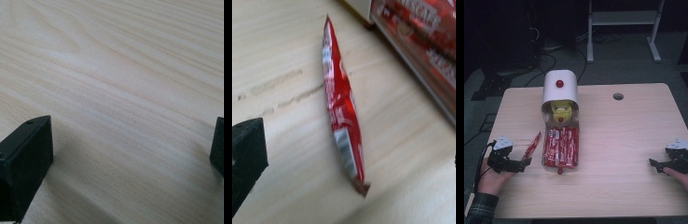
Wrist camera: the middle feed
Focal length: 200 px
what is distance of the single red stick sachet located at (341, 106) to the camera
14.2 cm

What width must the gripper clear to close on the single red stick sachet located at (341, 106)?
1.9 cm

